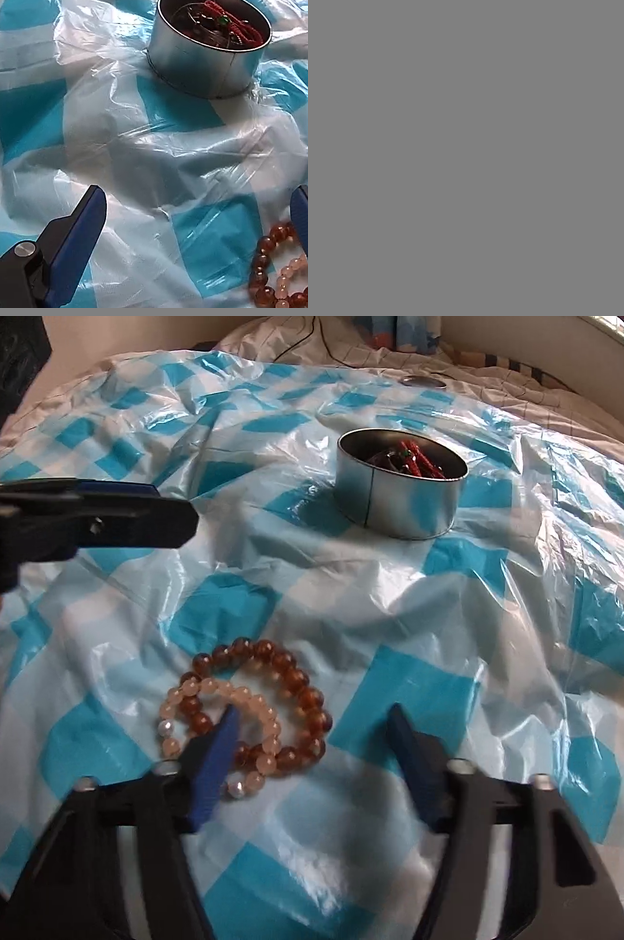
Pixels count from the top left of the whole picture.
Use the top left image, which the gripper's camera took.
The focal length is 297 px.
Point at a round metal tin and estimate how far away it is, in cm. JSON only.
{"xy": [211, 50], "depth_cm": 20.0}
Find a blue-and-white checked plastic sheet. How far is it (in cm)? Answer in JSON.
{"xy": [7, 107], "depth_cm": 17.5}
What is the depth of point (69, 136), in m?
0.174
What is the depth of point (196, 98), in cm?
22.8
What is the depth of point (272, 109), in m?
0.235
